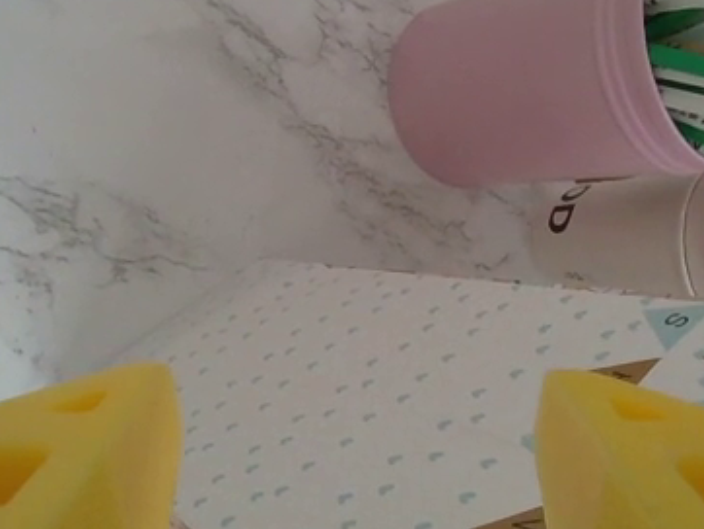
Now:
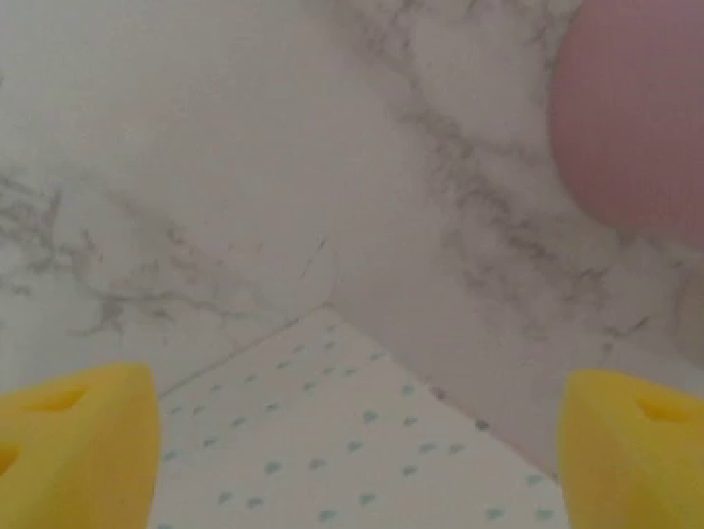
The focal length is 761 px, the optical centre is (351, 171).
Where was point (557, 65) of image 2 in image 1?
[389, 82]
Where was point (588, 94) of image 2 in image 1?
[410, 94]
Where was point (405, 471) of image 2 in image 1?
[307, 295]
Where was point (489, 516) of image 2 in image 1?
[350, 292]
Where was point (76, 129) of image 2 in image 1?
[82, 155]
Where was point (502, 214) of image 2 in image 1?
[374, 187]
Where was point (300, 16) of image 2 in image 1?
[208, 72]
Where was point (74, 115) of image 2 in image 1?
[80, 147]
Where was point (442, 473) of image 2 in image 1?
[327, 288]
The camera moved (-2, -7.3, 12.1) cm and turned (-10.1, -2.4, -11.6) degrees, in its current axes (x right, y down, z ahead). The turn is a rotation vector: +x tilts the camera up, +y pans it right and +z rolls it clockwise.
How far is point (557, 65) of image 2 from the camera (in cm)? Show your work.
Same point in image 1: (389, 82)
Lens distortion: small
Corrected for the turn = (389, 82) rotated by (10.1, 2.4, 11.6) degrees = (455, -45)
Disparity in y = -45 - 65 = -110 px
Pixels from centre = -45 - 171 = -216 px
Depth = (focal length * move down - pixels from centre * move ahead) / disparity = (761 * (-7.3) - (-216) * 12.1) / (-110) = (-5555.3 - (-2613.6)) / (-110) = -2941.7 / (-110) = 26.7 cm
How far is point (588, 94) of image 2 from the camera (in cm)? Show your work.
Same point in image 1: (410, 94)
Lens distortion: small
Corrected for the turn = (410, 94) rotated by (10.1, 2.4, 11.6) degrees = (473, -28)
Disparity in y = -28 - 94 = -122 px
Pixels from centre = -28 - 171 = -199 px
Depth = (focal length * move down - pixels from centre * move ahead) / disparity = (761 * (-7.3) - (-199) * 12.1) / (-122) = (-5555.3 - (-2407.9)) / (-122) = -3147.4 / (-122) = 25.8 cm
